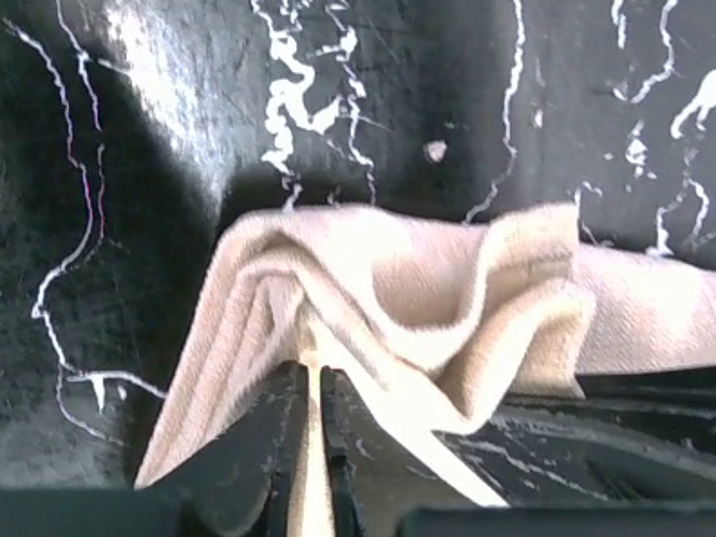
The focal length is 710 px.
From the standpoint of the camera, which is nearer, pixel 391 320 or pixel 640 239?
pixel 391 320

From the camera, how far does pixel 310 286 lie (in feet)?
0.452

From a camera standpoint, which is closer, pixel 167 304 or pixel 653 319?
pixel 167 304

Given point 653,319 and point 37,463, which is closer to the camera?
point 37,463

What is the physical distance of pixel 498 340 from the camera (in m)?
0.149

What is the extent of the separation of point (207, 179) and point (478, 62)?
6.3 cm

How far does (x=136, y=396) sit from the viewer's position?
0.485 feet

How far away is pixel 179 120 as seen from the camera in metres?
0.130

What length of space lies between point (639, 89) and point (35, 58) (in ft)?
0.449

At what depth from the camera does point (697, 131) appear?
190mm

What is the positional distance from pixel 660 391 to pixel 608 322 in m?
0.041

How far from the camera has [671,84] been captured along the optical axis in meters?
0.180

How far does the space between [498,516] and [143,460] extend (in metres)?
0.135

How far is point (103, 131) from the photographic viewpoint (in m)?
0.125

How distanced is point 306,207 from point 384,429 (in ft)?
0.197

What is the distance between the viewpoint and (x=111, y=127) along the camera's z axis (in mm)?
125

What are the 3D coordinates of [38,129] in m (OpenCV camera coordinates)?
(-0.055, -0.024, 0.120)

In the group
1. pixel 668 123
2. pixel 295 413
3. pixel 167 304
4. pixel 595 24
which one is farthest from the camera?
pixel 668 123

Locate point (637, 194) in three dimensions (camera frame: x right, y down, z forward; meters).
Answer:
(0.074, -0.019, 0.190)

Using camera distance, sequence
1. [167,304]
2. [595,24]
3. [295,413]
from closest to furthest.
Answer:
[295,413], [167,304], [595,24]

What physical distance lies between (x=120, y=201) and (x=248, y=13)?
0.137 ft

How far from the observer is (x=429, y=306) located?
150 millimetres

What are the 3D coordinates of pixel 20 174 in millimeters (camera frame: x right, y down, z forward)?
(-59, -17, 121)
